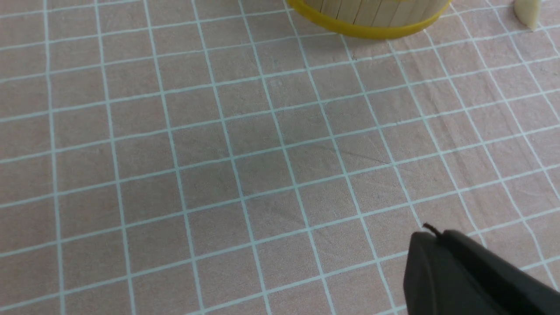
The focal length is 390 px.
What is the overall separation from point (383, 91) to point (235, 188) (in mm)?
185

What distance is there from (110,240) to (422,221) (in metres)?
0.261

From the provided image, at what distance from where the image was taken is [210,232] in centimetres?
32.0

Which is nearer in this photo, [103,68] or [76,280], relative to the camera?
[76,280]

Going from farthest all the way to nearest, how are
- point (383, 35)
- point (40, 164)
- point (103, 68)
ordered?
point (383, 35) > point (103, 68) > point (40, 164)

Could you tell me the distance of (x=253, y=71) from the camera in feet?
1.289

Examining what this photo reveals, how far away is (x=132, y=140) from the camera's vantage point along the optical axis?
1.132 feet

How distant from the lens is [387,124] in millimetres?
389

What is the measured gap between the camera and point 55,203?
12.36 inches

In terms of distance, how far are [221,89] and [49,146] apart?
0.155m

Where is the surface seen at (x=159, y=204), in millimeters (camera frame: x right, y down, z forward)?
(-101, 34, 325)

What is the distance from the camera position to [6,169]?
0.320 meters

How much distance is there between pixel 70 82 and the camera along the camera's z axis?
14.22 inches

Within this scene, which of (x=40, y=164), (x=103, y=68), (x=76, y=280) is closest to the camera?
(x=76, y=280)

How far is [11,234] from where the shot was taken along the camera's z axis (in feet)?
0.983

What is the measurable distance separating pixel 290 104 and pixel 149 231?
17.2cm

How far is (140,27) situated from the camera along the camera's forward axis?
15.66 inches

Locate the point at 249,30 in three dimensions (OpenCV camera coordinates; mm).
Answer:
(-36, -138, 414)

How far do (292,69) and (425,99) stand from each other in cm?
14.1

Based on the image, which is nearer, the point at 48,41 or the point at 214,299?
the point at 214,299

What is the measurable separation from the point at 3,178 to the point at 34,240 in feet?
0.198

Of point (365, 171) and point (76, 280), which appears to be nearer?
point (76, 280)

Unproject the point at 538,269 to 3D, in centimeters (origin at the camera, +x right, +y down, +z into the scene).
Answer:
(22.3, 9.4, 34.7)
